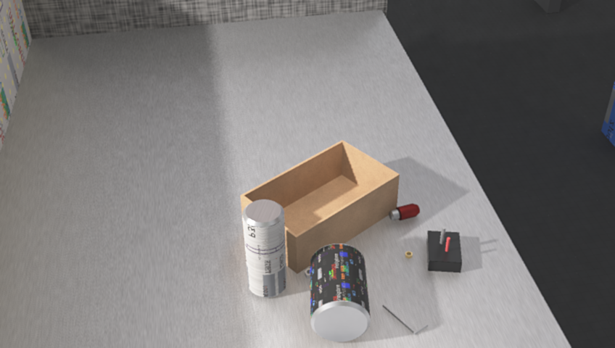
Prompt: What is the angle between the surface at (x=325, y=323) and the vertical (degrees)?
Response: 0 deg

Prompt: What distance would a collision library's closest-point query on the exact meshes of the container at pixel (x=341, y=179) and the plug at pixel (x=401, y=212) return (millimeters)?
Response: 5 mm

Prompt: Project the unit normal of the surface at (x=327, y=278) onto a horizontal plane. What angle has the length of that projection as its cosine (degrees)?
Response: 65 deg

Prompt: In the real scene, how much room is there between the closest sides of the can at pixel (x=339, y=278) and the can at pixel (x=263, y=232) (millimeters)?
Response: 32 mm

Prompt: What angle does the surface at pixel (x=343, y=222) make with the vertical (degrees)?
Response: 0 deg

